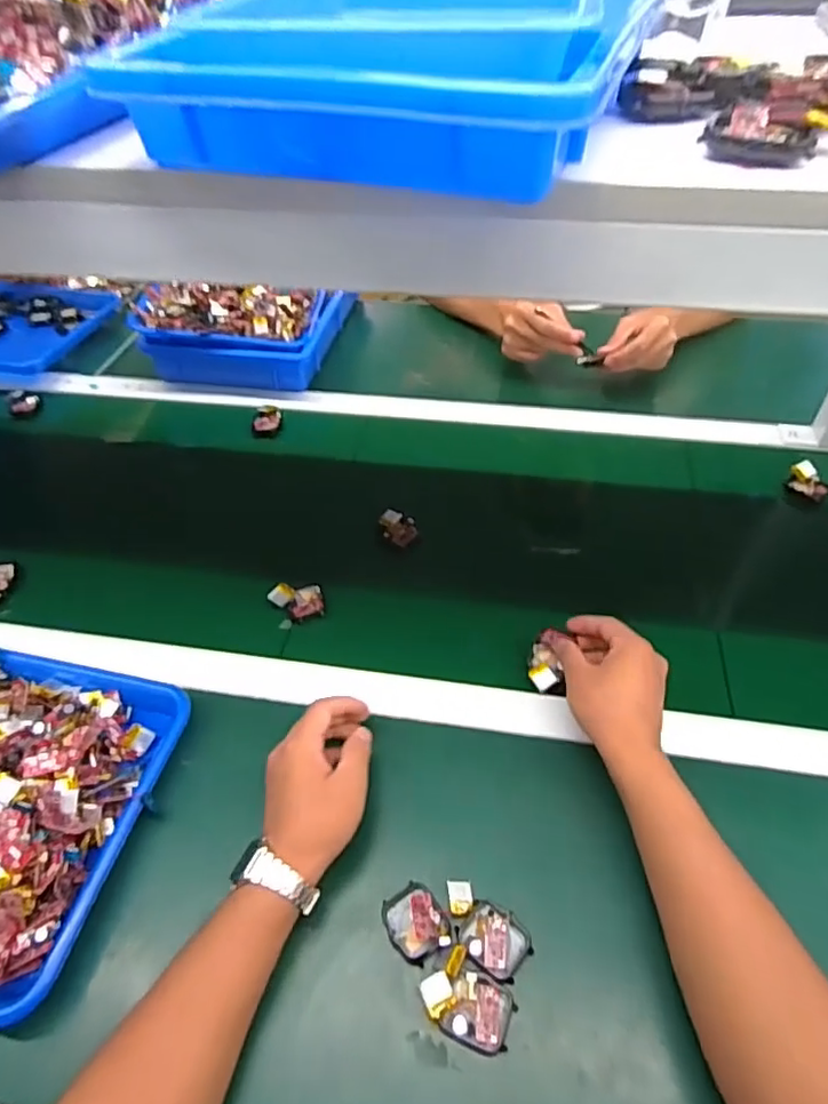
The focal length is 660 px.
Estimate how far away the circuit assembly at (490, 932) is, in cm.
45.7
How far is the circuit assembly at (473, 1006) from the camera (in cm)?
42.7
